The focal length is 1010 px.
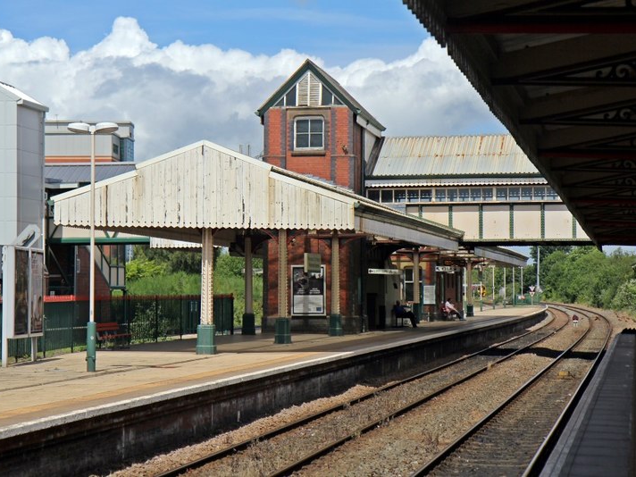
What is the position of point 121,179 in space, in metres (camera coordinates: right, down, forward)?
(-5.00, -1.51, 25.55)

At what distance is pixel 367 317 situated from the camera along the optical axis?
41.0 meters

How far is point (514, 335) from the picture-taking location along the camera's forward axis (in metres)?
52.9

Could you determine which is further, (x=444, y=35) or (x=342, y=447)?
(x=342, y=447)

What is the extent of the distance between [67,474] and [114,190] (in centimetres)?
1421

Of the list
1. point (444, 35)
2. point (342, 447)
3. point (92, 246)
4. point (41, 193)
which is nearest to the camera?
point (444, 35)

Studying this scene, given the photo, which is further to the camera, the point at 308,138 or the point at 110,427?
the point at 308,138

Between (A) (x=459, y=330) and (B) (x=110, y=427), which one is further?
(A) (x=459, y=330)

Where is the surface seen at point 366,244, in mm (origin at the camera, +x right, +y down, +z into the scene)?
(1961, 234, 40566)

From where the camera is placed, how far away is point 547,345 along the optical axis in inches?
1682

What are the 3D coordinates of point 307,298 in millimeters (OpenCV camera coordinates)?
(-390, 2284, 38092)

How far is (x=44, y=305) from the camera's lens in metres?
25.1

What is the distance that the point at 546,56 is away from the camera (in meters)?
11.6

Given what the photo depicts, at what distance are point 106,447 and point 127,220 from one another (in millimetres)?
12986

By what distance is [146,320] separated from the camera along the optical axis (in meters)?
33.1

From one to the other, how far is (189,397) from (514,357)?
21.1 metres

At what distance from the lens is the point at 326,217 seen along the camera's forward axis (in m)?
25.8

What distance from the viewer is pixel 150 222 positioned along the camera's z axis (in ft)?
83.9

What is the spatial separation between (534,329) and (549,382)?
3435cm

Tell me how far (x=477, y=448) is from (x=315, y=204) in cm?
1149

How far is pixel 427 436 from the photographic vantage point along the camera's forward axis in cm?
1615

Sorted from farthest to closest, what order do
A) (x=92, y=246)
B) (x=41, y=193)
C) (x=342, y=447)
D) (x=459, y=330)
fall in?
(x=41, y=193)
(x=459, y=330)
(x=92, y=246)
(x=342, y=447)

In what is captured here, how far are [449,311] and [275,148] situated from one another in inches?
835
